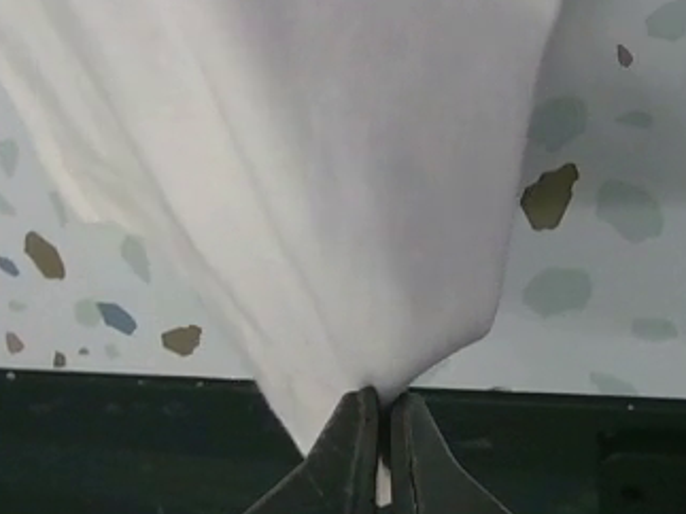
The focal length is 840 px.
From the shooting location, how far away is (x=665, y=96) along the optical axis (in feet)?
0.610

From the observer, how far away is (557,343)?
9.06 inches

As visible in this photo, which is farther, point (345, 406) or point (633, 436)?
point (633, 436)

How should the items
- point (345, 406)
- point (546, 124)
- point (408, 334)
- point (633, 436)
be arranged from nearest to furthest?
point (345, 406)
point (408, 334)
point (546, 124)
point (633, 436)

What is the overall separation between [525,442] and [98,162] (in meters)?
0.155

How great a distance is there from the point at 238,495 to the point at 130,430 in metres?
0.049

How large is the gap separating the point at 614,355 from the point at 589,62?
8.2 cm

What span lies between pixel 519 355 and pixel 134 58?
133mm

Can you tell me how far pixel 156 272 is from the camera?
0.910ft

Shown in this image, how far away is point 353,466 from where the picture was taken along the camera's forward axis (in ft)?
0.328

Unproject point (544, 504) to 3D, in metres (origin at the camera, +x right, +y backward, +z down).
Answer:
(0.065, -0.261, 0.079)

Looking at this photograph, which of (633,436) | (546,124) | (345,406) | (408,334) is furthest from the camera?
(633,436)

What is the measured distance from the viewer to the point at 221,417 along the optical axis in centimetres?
29.8

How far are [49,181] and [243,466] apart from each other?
12.0cm

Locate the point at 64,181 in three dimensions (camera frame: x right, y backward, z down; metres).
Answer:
(-0.087, -0.268, -0.023)

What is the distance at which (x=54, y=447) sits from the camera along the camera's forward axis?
0.348 m

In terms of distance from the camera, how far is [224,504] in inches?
12.67

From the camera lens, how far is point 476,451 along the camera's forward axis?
0.856 ft

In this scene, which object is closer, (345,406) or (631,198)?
(345,406)

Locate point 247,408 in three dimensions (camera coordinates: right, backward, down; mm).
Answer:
(-33, -291, 53)

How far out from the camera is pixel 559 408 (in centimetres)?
24.0

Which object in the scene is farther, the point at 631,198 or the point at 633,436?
the point at 633,436

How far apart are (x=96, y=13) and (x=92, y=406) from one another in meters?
0.160
